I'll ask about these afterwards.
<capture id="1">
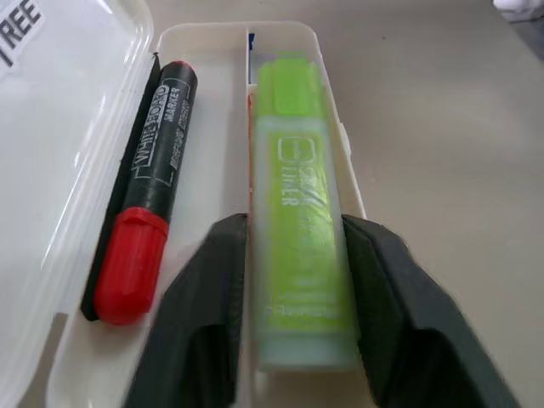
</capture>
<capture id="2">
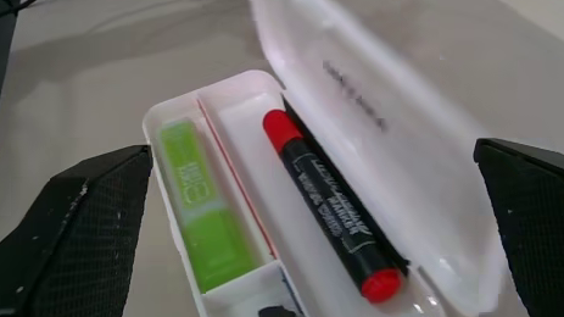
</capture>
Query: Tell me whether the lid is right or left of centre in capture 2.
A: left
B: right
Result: B
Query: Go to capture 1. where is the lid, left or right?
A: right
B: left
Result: B
